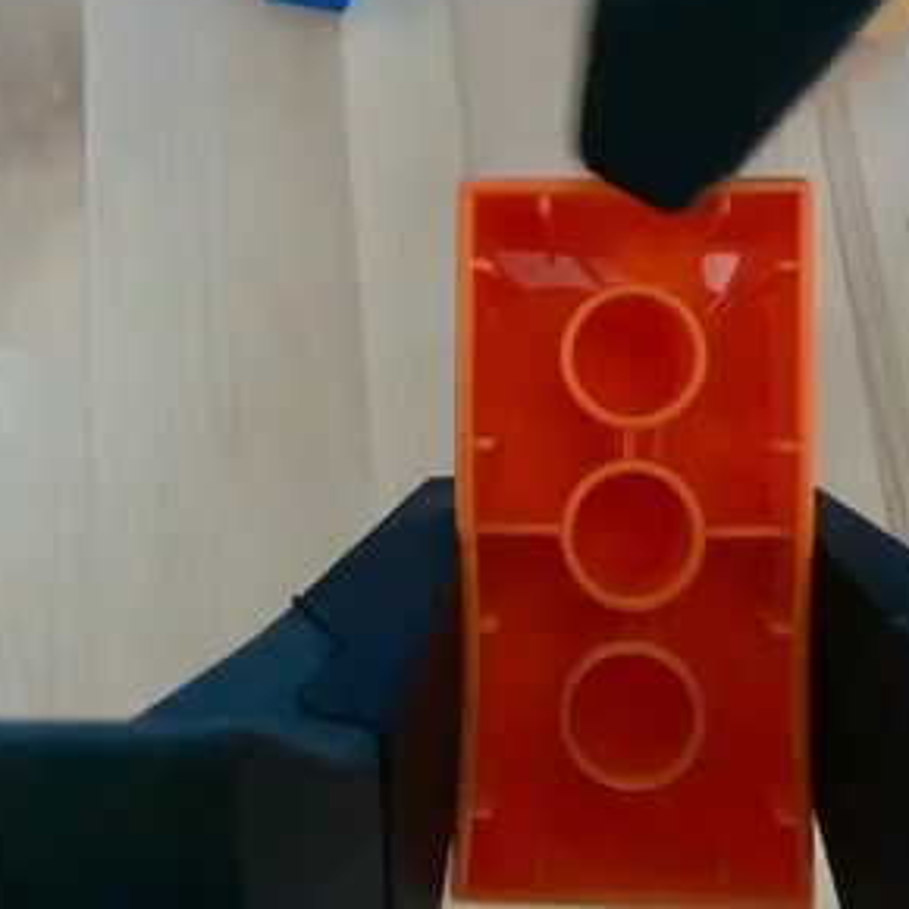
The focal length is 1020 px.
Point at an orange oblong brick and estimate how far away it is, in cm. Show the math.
Pixel: (637, 330)
Opposite edges: (462, 542), (810, 542)
Size in the image = 810 - 462 = 348 px
Actual size: about 3.1 cm
Distance from the camera = focal length * actual size / size in the image = 1020 * 3.1 / 348 = 9.1 cm
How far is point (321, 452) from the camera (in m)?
0.359
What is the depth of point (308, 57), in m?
0.392
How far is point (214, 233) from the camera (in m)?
0.360
